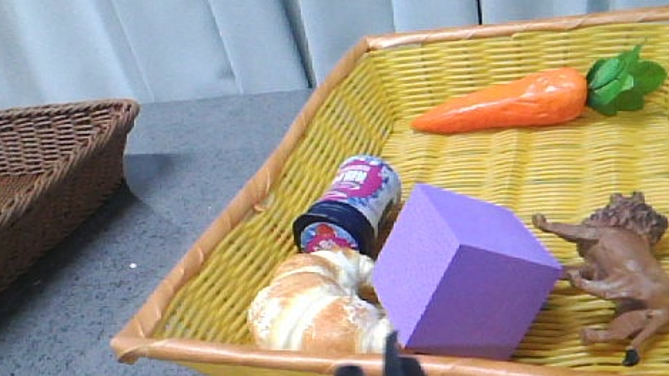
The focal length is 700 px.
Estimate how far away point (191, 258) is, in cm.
38.3
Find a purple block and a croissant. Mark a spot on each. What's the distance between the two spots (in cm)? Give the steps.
Purple block: pixel (464, 277), depth ≈ 31.0 cm
Croissant: pixel (311, 308), depth ≈ 33.8 cm
Offset in the image plane ≈ 7.2 cm
Depth offset = 33.8 - 31.0 = 2.8 cm
Total distance = sqrt(offset in the image plane^2 + depth offset^2) = sqrt(7.2^2 + 2.8^2) = 7.7 cm
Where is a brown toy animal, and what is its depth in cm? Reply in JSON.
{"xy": [619, 269], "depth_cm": 35.3}
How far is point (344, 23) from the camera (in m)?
0.739
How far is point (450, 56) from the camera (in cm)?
58.5
